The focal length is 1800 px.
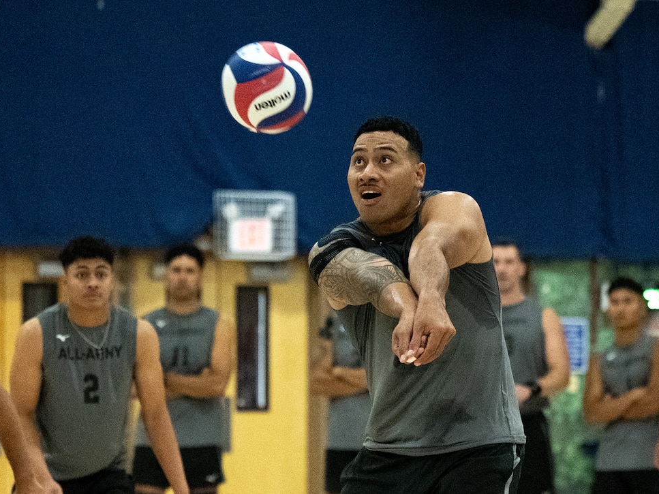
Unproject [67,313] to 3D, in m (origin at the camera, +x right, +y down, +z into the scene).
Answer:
(-1.27, 0.32, 8.70)

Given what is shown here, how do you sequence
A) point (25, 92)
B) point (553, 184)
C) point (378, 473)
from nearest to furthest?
point (378, 473) < point (25, 92) < point (553, 184)

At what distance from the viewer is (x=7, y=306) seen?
13.7m

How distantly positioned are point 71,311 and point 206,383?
262cm

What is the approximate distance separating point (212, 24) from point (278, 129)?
208 inches

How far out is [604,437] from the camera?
12.4 meters

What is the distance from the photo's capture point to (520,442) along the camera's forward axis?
565 cm

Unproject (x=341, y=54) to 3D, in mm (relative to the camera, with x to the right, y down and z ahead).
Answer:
(105, -1643, 15297)

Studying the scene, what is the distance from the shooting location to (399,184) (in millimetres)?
5706

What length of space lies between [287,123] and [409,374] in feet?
13.4

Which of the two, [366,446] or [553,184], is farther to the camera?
[553,184]

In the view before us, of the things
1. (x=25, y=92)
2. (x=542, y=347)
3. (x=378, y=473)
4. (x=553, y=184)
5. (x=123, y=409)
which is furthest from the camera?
(x=553, y=184)

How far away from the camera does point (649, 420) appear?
12.2 meters

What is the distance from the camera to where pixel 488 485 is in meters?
5.40

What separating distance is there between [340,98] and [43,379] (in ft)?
23.3

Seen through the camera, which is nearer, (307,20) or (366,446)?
(366,446)

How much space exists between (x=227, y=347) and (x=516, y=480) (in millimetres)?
5986

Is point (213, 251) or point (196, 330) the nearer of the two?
point (196, 330)

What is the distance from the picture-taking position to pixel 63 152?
537 inches

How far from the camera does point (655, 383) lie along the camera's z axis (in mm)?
12088

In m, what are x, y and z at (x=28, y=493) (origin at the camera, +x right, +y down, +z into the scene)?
(-0.87, 0.72, 5.21)

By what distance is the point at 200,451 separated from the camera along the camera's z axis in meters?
11.4

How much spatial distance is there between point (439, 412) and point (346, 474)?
0.50 metres
